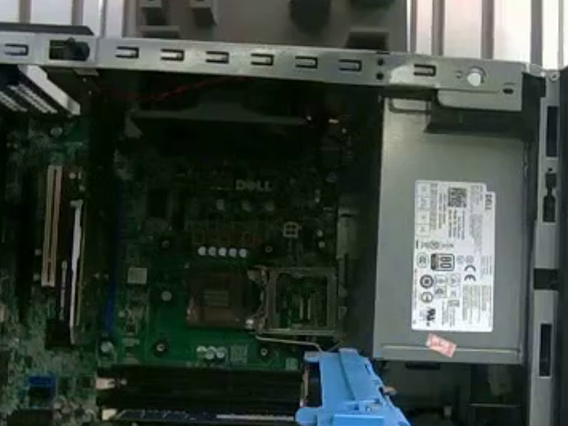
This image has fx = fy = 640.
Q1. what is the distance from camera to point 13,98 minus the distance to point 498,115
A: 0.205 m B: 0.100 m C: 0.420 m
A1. B

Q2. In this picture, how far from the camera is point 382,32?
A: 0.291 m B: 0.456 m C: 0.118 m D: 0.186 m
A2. B

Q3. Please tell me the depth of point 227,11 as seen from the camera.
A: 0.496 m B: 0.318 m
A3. A

